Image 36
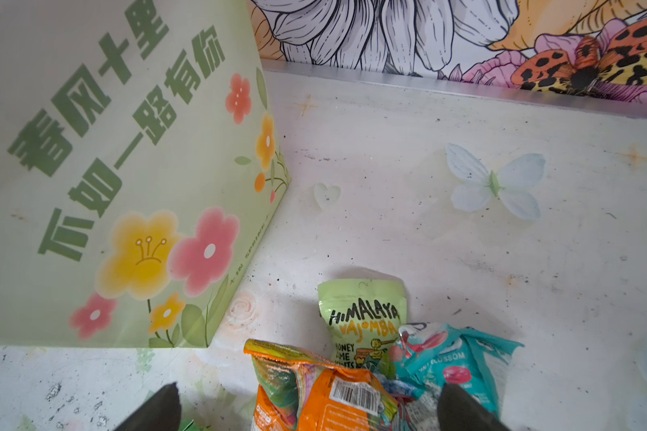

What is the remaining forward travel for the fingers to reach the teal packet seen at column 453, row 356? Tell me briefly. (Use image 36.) About 83 mm along the axis.
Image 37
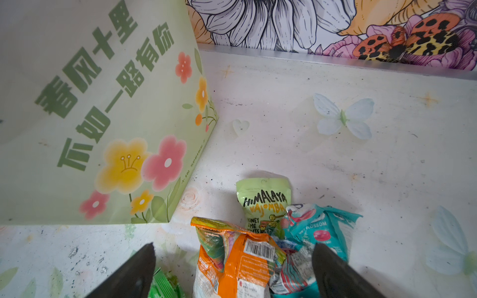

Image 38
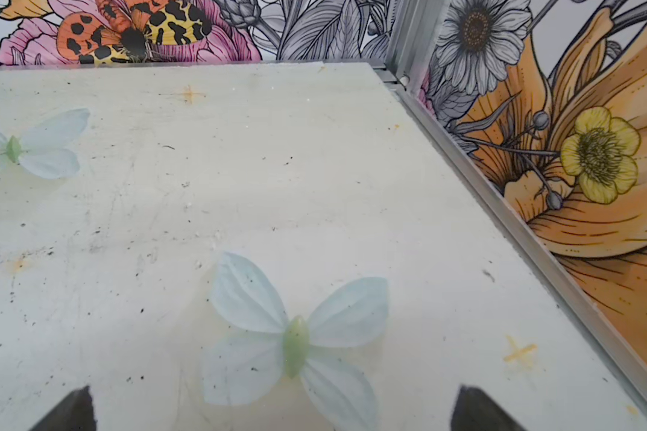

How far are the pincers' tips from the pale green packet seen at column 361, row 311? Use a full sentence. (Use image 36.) The fingertips are 167 mm from the pale green packet seen at column 361, row 311.
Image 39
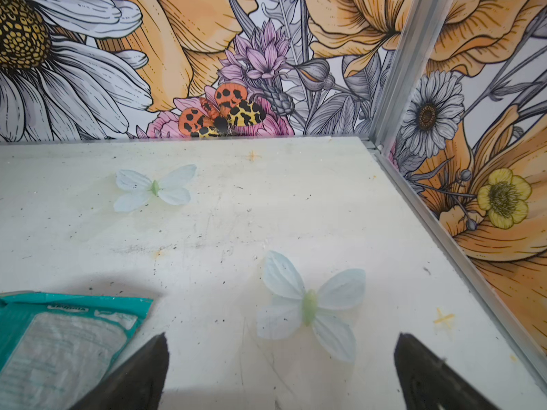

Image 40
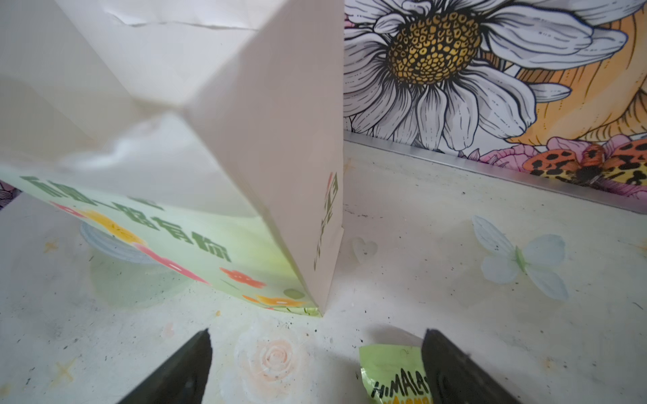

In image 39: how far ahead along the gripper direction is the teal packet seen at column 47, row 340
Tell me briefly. Approx. 28 mm.
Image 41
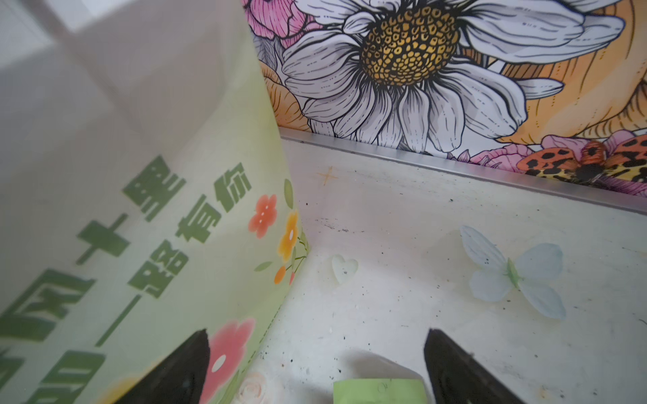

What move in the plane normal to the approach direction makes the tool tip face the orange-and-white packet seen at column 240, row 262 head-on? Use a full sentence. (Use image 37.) The move is 9 mm to the right and 88 mm down.
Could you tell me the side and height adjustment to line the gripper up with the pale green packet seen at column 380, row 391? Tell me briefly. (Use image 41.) Slide 58 mm to the right and 136 mm down.
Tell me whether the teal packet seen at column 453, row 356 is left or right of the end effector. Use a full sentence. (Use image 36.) It's right for the teal packet seen at column 453, row 356.
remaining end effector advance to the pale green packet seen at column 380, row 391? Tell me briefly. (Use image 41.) Around 52 mm forward.
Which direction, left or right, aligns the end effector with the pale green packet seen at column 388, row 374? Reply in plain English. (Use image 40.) Right for the pale green packet seen at column 388, row 374.
